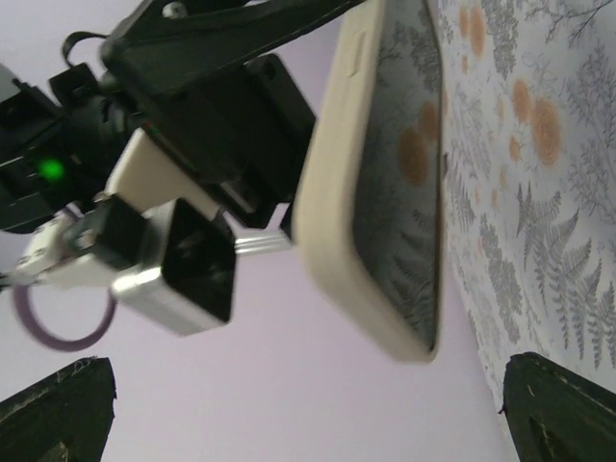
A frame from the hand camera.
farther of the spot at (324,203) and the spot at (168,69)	spot at (168,69)
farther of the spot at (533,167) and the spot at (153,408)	spot at (153,408)
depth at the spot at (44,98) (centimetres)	25.8
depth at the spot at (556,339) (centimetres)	28.7
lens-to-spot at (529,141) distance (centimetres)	28.2
